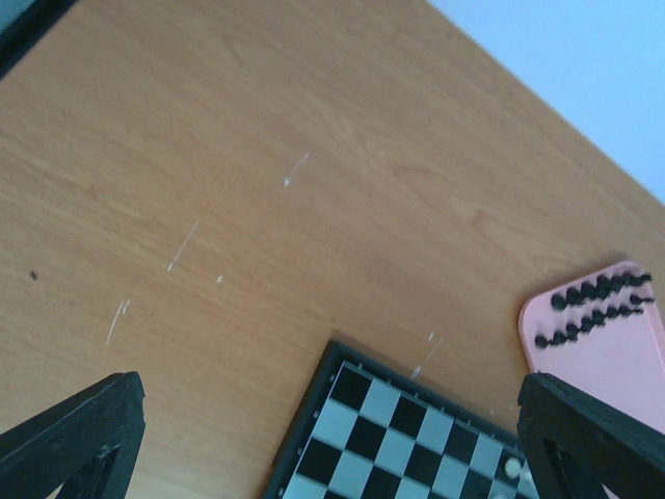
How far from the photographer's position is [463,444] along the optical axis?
382mm

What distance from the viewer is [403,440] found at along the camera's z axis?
1.183 ft

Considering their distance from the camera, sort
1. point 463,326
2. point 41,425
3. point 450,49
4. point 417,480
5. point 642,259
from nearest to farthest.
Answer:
1. point 41,425
2. point 417,480
3. point 463,326
4. point 450,49
5. point 642,259

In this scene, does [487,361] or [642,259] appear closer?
[487,361]

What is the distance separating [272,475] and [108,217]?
24.1 centimetres

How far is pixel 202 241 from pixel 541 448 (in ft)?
0.98

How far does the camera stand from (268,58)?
1.263 feet

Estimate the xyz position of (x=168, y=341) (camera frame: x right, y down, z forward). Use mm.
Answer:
(-126, 71, 319)

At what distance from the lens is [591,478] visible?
78mm

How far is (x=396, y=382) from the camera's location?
367 mm

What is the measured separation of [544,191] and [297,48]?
33.2 centimetres

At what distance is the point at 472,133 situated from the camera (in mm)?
461

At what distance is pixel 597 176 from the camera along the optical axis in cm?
52.8

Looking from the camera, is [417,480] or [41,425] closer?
[41,425]

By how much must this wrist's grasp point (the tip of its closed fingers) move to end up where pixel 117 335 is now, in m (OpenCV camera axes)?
(-0.161, 0.029, 0.212)

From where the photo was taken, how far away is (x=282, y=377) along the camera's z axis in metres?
0.35

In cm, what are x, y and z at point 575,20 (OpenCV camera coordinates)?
(25.4, -23.9, 41.5)

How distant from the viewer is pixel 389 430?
14.06 inches

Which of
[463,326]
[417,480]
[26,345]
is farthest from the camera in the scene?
[463,326]

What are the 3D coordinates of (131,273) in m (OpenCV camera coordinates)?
(-0.154, 0.017, 0.317)

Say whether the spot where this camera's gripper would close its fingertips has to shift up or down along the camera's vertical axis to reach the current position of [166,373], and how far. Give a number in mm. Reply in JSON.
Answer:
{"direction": "down", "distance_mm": 61}

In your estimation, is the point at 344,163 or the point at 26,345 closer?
the point at 26,345

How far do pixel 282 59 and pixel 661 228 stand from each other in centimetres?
55.6

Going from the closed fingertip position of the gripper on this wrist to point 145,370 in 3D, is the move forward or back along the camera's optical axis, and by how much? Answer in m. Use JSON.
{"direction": "forward", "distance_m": 0.216}

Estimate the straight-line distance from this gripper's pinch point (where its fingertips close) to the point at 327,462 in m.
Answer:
0.28

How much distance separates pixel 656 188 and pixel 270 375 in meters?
0.57

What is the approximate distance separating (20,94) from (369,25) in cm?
32.9
